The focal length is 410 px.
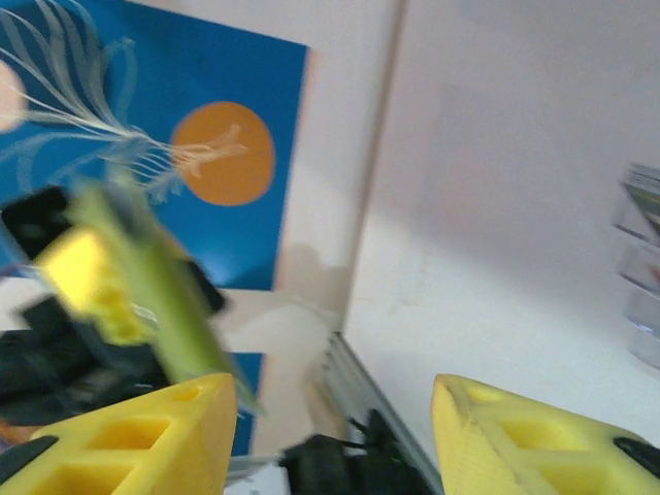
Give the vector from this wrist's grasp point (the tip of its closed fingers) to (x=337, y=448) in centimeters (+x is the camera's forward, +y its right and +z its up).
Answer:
(38.2, 1.0, -20.3)

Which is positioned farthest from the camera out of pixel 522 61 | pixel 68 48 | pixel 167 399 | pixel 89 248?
pixel 68 48

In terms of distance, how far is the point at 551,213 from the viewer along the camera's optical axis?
0.335m

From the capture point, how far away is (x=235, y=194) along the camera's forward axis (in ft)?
2.174

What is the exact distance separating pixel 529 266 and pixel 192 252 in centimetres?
50.9

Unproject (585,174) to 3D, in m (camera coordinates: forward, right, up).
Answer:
(0.308, 0.197, 0.056)

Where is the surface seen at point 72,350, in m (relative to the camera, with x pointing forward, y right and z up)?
(0.218, -0.139, -0.056)

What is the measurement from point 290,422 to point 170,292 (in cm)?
76.3

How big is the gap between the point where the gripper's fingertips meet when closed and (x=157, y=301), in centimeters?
7.5

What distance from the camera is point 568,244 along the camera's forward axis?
0.317 meters

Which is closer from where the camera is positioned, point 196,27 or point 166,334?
point 166,334

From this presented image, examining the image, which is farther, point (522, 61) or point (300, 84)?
point (300, 84)

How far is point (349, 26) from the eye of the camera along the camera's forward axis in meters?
0.646

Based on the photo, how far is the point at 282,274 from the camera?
725 millimetres

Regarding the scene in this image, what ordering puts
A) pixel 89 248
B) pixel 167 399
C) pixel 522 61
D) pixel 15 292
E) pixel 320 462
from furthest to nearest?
pixel 15 292
pixel 320 462
pixel 522 61
pixel 89 248
pixel 167 399

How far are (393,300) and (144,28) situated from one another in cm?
51.9

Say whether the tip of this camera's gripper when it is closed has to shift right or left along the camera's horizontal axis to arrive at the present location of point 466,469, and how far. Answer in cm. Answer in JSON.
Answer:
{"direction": "right", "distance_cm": 2.4}

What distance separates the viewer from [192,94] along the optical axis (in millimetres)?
604

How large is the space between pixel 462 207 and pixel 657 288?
0.215 metres

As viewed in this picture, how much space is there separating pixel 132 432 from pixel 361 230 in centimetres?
64.9

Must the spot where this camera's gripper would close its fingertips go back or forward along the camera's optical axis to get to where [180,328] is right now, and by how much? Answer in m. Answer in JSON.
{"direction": "forward", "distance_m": 0.043}

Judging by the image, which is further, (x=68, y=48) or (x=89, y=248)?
(x=68, y=48)

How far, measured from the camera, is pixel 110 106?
1.892 ft

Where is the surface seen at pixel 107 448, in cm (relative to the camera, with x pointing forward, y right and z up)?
(6.6, -3.6, -3.3)

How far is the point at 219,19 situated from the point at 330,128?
231 millimetres

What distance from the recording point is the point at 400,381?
0.539 meters

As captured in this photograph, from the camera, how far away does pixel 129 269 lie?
0.142 metres
